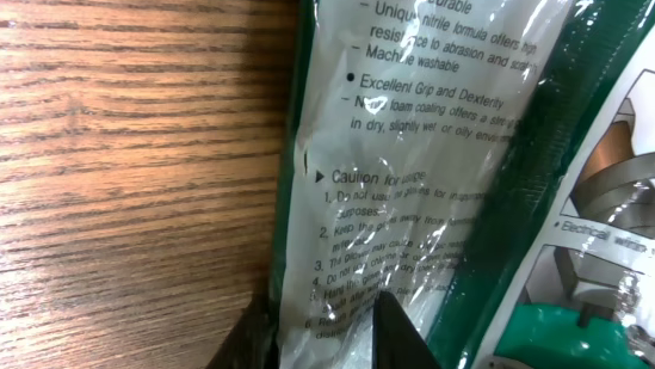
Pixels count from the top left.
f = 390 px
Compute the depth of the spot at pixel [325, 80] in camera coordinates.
6.9 cm from the camera.

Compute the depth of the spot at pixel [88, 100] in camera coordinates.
6.4 cm from the camera.

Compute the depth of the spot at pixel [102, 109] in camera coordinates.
6.5 cm from the camera.

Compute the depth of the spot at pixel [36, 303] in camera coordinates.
7.6 cm from the camera.

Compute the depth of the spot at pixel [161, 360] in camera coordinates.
9.5 cm from the camera.

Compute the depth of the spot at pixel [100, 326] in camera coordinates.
8.4 cm from the camera.

